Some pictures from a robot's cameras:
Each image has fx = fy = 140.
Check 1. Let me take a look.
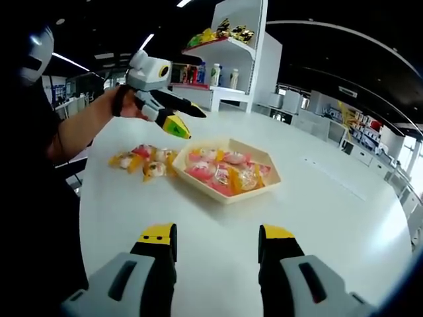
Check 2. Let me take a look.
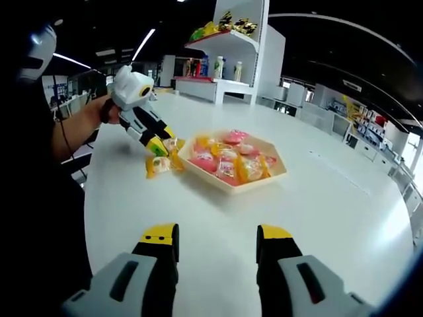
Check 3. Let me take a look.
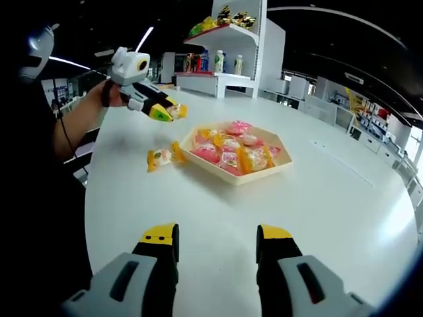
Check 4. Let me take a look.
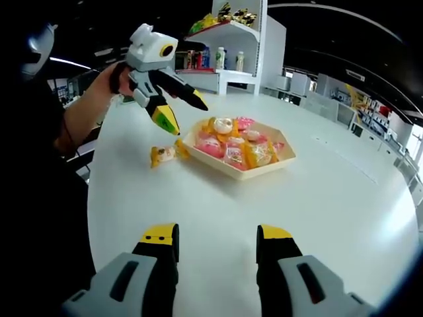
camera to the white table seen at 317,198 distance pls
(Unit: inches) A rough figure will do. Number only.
7
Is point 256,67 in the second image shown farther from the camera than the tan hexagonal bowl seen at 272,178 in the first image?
yes
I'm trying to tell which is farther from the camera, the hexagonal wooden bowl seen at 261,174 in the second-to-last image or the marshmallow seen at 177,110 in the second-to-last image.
marshmallow
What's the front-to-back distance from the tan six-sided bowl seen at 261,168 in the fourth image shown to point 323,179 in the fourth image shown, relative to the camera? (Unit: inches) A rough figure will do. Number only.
1
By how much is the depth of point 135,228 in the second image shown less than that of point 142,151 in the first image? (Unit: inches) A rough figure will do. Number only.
5
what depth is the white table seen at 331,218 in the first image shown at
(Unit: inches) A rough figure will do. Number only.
7
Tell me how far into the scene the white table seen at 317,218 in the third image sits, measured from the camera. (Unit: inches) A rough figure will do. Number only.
6
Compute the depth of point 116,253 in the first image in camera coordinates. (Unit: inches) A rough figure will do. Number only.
4
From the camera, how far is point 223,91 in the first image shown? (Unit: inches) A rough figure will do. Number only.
33
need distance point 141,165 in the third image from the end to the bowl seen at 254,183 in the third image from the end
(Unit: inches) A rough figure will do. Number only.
8
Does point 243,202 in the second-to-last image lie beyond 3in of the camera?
yes
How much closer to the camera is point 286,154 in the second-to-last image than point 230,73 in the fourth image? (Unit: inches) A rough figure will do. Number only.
21
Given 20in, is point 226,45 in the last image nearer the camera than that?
no
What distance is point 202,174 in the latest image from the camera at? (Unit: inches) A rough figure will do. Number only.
8
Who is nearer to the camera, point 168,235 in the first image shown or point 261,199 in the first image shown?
point 168,235 in the first image shown
